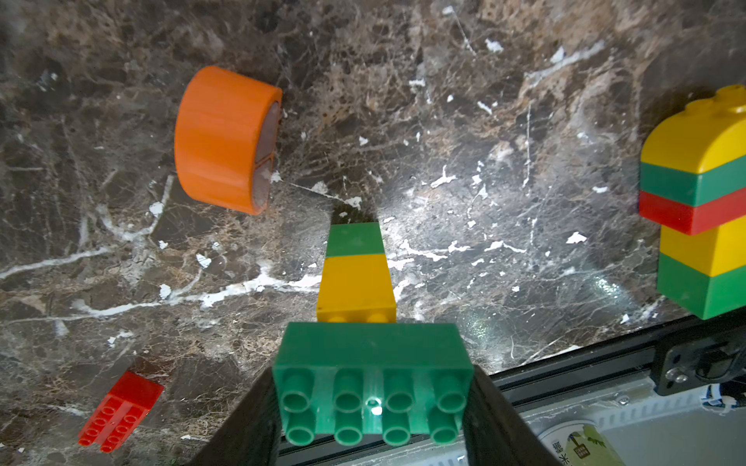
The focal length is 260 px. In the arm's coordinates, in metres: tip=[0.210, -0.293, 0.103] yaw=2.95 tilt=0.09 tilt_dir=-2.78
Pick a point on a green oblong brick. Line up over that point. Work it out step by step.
Green oblong brick: at (371, 387)
Where the gripper would land: (370, 381)
Offset right in the picture ≈ -0.001 m
Offset up in the picture ≈ 0.010 m (as if seen from straight overhead; perspective puts the point's pixel below the landing spot)
Picture right, in the arm's axes = (cos(yaw), sin(yaw)) = (cos(2.95), sin(2.95)) = (-0.982, 0.190)
Picture up, in the arm's axes = (-sin(yaw), cos(yaw)) = (-0.190, -0.982)
Move = offset right × picture right + offset up × picture up = -0.001 × (-0.982, 0.190) + 0.010 × (-0.190, -0.982) = (-0.001, -0.010) m
Goal = tip + move = (0.210, -0.293) + (-0.001, -0.010) = (0.209, -0.303) m
Length of the move = √((-0.001)² + (-0.010)²) = 0.010 m
Lined up to begin with (within 0.02 m)? 0.010 < 0.02, so yes
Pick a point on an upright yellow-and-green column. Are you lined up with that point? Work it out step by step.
Upright yellow-and-green column: at (354, 278)
Where the gripper would land: (370, 381)
Offset right in the picture ≈ -0.005 m
Offset up in the picture ≈ 0.018 m
Picture right, in the arm's axes = (cos(yaw), sin(yaw)) = (cos(2.95), sin(2.95)) = (-0.982, 0.190)
Picture up, in the arm's axes = (-sin(yaw), cos(yaw)) = (-0.190, -0.982)
Move = offset right × picture right + offset up × picture up = -0.005 × (-0.982, 0.190) + 0.018 × (-0.190, -0.982) = (0.001, -0.019) m
Goal = tip + move = (0.210, -0.293) + (0.001, -0.019) = (0.211, -0.312) m
Length of the move = √(0.001² + (-0.019)²) = 0.019 m
Lined up (within 0.02 m)? 0.019 < 0.02, so yes
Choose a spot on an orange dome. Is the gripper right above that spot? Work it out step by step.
Orange dome: at (222, 141)
Where the gripper would land: (370, 381)
Offset right in the picture ≈ -0.058 m
Offset up in the picture ≈ 0.073 m
Picture right, in the arm's axes = (cos(yaw), sin(yaw)) = (cos(2.95), sin(2.95)) = (-0.982, 0.190)
Picture up, in the arm's axes = (-sin(yaw), cos(yaw)) = (-0.190, -0.982)
Move = offset right × picture right + offset up × picture up = -0.058 × (-0.982, 0.190) + 0.073 × (-0.190, -0.982) = (0.043, -0.083) m
Goal = tip + move = (0.210, -0.293) + (0.043, -0.083) = (0.253, -0.376) m
Length of the move = √(0.043² + (-0.083)²) = 0.093 m
Lined up (within 0.02 m)? 0.093 ≥ 0.02, so no
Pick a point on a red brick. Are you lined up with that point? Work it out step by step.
Red brick: at (121, 412)
Where the gripper would land: (370, 381)
Offset right in the picture ≈ -0.189 m
Offset up in the picture ≈ -0.115 m
Picture right, in the arm's axes = (cos(yaw), sin(yaw)) = (cos(2.95), sin(2.95)) = (-0.982, 0.190)
Picture up, in the arm's axes = (-sin(yaw), cos(yaw)) = (-0.190, -0.982)
Move = offset right × picture right + offset up × picture up = -0.189 × (-0.982, 0.190) + (-0.115) × (-0.190, -0.982) = (0.207, 0.077) m
Goal = tip + move = (0.210, -0.293) + (0.207, 0.077) = (0.417, -0.216) m
Length of the move = √(0.207² + 0.077²) = 0.221 m
Lined up (within 0.02 m)? 0.221 ≥ 0.02, so no
